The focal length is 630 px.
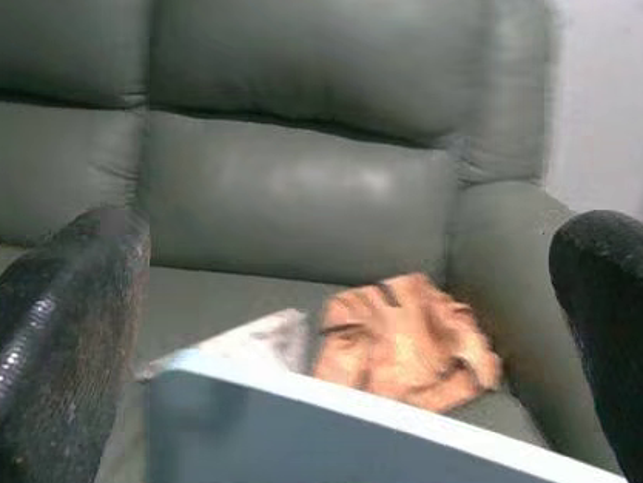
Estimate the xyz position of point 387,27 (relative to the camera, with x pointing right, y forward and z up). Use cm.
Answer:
(9.8, 93.2, 32.5)

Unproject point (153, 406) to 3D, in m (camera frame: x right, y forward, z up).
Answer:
(-0.125, 0.461, -0.121)

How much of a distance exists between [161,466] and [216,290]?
1.493 feet

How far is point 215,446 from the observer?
45.9cm

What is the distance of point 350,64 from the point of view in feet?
3.077

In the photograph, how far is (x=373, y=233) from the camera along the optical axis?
3.210 feet

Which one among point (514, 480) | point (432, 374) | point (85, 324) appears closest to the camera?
point (85, 324)

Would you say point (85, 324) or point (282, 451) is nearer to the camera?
point (85, 324)

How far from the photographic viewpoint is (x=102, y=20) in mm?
923

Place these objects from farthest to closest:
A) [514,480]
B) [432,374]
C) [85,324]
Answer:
[432,374] > [514,480] > [85,324]

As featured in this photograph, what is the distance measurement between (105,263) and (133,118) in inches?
38.34

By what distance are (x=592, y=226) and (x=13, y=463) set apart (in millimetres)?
83

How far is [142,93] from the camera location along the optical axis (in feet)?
3.231

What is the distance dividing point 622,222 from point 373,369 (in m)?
0.746

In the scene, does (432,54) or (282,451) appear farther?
(432,54)

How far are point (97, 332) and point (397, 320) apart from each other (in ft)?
2.665

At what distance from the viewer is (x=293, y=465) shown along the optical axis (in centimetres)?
44.6

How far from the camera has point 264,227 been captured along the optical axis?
3.139ft

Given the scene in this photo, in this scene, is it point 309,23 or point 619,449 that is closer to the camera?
point 619,449

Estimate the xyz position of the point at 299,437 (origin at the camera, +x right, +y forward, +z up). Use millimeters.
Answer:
(-16, 436, -134)

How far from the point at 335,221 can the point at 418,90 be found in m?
0.243

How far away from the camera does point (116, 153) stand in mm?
974

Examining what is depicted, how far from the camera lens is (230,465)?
462 mm
